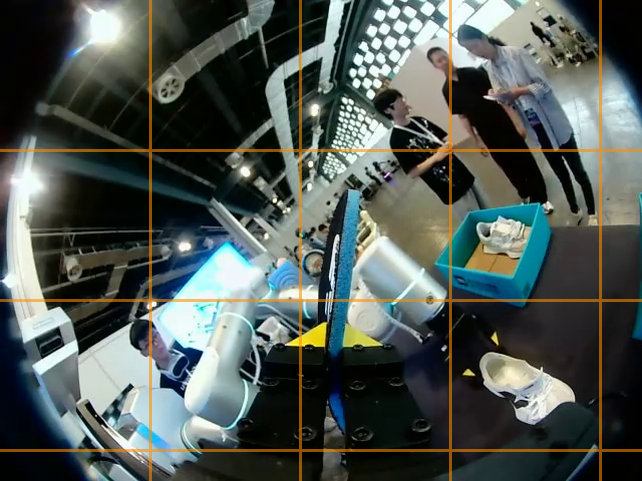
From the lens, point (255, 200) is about 7.2 m away.
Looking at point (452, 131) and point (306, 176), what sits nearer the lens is point (452, 131).
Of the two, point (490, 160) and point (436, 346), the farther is point (490, 160).
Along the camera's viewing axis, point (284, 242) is 7.0 m out.
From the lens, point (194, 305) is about 1.5 m away.
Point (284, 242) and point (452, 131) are 6.2 m apart.
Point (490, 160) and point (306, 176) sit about 6.2 m from each other.
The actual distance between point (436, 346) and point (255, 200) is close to 7.6 m.
